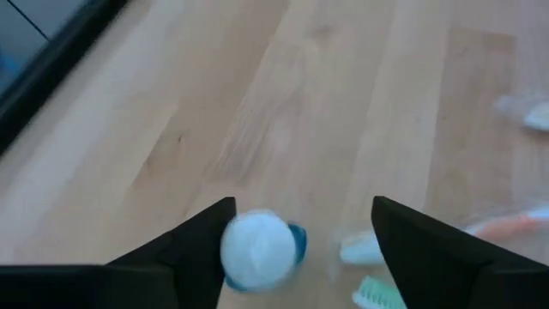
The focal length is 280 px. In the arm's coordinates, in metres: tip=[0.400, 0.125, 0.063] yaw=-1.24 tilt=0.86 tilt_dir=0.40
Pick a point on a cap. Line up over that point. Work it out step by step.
Cap: pixel (256, 250)
Going straight down, the gripper lands at: (302, 241)
Offset right in the image ≈ -0.014 m
Offset up in the image ≈ -0.022 m
Image right, in the arm's axes = (cos(yaw), sin(yaw)) = (cos(-1.24), sin(-1.24)) = (0.325, -0.946)
Image up, in the arm's axes = (-sin(yaw), cos(yaw)) = (0.946, 0.325)
Move = offset right × image right + offset up × image up = -0.014 × (0.325, -0.946) + (-0.022) × (0.946, 0.325) = (-0.025, 0.006) m
Goal = tip + move = (0.400, 0.125) + (-0.025, 0.006) = (0.375, 0.131) m
Length of the move = √((-0.025)² + 0.006²) = 0.026 m
Lined up to begin with (within 0.02 m)? 0.026 ≥ 0.02, so no
